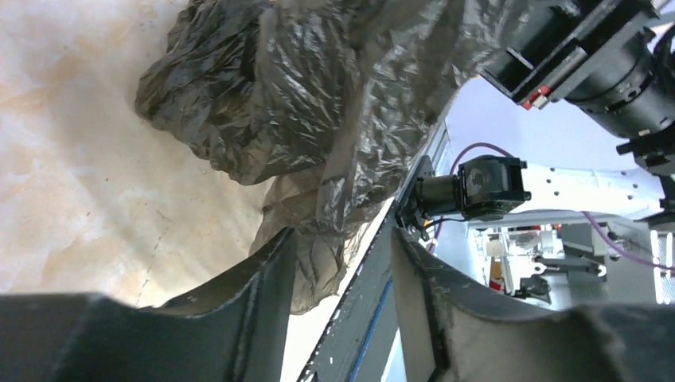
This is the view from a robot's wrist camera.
Of pixel x=103, y=41 and pixel x=618, y=73, the more distant from the viewpoint is pixel x=618, y=73.
From the viewpoint of this photo, pixel x=113, y=69 is 0.176 metres away.
The vector from pixel x=113, y=69 to pixel x=361, y=248 has a length of 0.282 metres.
Out of pixel x=361, y=248 and pixel x=41, y=33, the one further from the camera is pixel x=361, y=248.
Measured from the camera, pixel x=398, y=106 is 0.119 metres away.
Pixel x=42, y=270 is at a depth of 0.142 metres.
Between pixel x=398, y=106 and pixel x=103, y=41, the distance is 0.158 metres.
